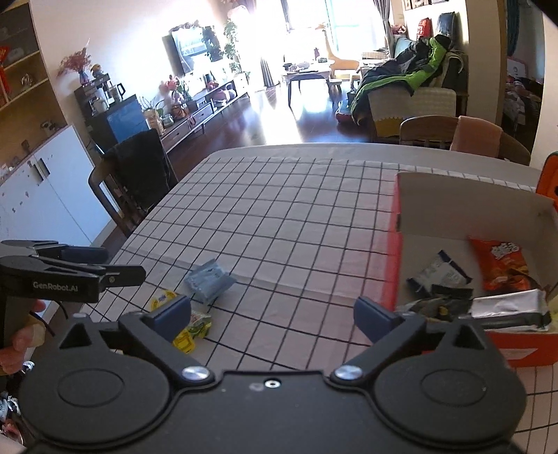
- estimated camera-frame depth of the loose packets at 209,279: 1.2 feet.
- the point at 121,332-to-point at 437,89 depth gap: 4.2 feet.
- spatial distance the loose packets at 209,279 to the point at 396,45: 15.2 feet.
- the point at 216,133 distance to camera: 10.2 feet.
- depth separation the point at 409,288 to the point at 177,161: 7.7 feet.
